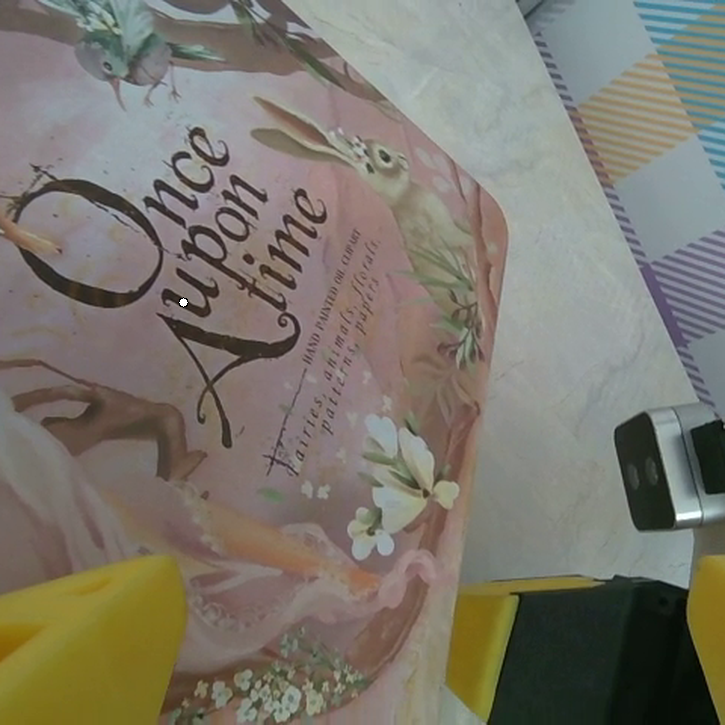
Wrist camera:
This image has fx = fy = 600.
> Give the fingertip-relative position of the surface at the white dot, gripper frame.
Left 5.3 centimetres, up 2.9 centimetres, forward 5.1 centimetres
